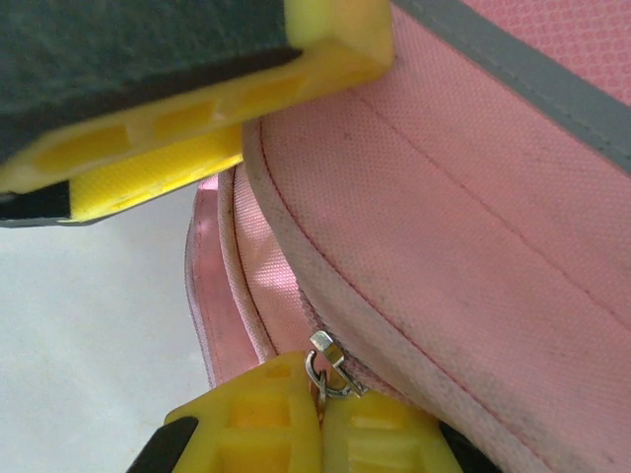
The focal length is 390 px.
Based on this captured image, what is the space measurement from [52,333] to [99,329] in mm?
39

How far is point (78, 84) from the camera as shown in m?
0.031

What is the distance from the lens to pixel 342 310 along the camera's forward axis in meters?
0.065

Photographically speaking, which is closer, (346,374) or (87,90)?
(87,90)

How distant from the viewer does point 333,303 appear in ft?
0.217

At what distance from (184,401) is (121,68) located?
0.239 meters

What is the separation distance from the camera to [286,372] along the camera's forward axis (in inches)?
3.19

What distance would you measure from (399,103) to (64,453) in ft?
0.991

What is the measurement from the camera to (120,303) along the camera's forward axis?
0.831 ft

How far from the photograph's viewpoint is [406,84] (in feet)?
0.238

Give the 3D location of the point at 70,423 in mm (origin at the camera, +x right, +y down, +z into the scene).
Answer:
(-160, 123, 252)

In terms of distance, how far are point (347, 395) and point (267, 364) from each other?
21 millimetres

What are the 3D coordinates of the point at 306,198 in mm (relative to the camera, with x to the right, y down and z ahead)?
(-1, -7, 71)

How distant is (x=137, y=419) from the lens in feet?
0.787

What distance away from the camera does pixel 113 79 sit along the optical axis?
0.032 meters

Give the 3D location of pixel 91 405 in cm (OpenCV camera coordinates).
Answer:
(-14.5, 11.0, 25.0)

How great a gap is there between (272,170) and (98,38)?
1.69 inches

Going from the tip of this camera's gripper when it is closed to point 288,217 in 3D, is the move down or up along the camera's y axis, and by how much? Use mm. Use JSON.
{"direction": "up", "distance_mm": 37}

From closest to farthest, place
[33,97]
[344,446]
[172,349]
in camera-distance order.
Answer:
[33,97] → [344,446] → [172,349]

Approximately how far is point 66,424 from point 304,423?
0.267 meters

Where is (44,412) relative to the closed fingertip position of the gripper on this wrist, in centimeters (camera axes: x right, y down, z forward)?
(-18.2, 8.5, 16.4)

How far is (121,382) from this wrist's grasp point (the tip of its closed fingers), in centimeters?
20.5

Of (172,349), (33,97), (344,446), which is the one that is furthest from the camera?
(172,349)

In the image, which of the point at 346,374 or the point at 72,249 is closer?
the point at 346,374

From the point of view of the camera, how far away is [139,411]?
240 mm

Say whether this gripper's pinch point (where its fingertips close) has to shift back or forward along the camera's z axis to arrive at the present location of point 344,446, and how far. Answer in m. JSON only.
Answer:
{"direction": "back", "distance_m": 0.037}
